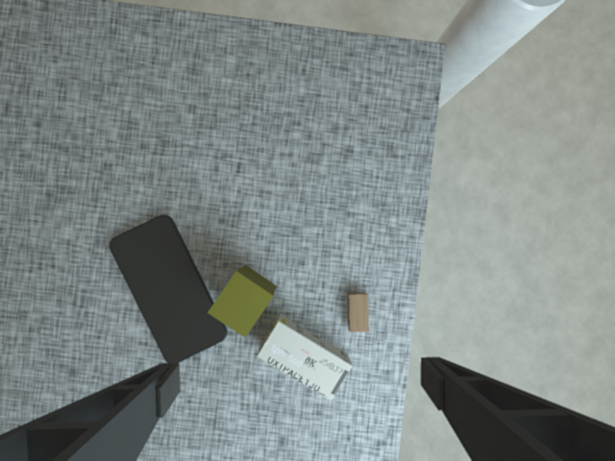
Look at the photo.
how far away is the phone @ (x=167, y=288) from the camera in this shot
(in inches) Roughly is fine.
around 18 inches
What's the z-distance of the box @ (x=305, y=357) from the camera, in inches? Roughly is fine.
around 17 inches
What's the depth of pixel (x=489, y=176) in this frame, in inches? Roughly is fine.
around 53 inches
i need the depth for the block @ (x=243, y=300)
(in inches) Roughly is fine.
around 15 inches
How far from the camera would you say pixel (x=332, y=56) is, in inches? Roughly is fine.
around 18 inches
Find the depth of pixel (x=503, y=258). (in inches) Roughly is fine.
around 53 inches
the depth at pixel (x=555, y=167), in inches? Roughly is fine.
around 54 inches
Check whether the distance from the camera to pixel (x=478, y=352) is below 80 inches. True or false?
true
